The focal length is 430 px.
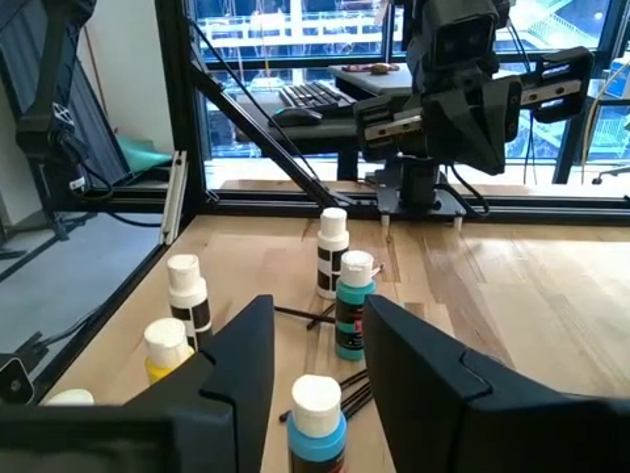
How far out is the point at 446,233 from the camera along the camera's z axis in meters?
0.64

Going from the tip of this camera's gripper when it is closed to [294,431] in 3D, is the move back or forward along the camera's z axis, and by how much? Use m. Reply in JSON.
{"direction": "forward", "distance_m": 0.126}

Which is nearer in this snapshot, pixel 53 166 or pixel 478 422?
pixel 478 422

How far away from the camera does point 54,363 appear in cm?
37.0

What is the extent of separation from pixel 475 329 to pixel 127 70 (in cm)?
366.2

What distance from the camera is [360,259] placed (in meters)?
0.36

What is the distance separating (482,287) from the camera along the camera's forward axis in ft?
1.67

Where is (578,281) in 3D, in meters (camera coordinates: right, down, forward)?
(0.308, 0.053, 0.519)

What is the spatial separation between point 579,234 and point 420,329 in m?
0.65

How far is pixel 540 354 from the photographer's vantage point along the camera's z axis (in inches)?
16.00

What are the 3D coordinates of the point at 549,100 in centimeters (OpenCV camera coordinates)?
(19.0, -11.1, 35.8)

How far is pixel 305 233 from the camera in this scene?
2.093 feet

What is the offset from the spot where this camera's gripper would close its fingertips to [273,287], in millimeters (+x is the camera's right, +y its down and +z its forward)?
(-53, 42, 397)

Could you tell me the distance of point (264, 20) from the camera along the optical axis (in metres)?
3.39

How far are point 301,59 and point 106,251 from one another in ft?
7.21

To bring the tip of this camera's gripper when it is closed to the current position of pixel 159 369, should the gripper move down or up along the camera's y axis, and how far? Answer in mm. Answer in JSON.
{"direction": "down", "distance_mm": 70}

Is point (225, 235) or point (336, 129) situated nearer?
point (225, 235)

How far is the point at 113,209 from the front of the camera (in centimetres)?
72.6

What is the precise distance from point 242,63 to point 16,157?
6.113ft

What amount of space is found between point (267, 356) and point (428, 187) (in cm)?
61.4

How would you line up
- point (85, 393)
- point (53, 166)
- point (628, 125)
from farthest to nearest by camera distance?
point (628, 125) > point (53, 166) > point (85, 393)

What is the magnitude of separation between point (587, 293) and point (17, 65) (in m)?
2.83

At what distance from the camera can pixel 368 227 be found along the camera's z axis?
65.8cm

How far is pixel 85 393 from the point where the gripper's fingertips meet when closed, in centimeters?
18.7

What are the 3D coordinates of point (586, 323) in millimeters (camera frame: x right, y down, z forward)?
(274, 89, 447)

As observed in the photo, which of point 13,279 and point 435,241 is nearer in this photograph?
point 435,241

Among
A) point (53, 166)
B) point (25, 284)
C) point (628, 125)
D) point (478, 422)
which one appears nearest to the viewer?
point (478, 422)
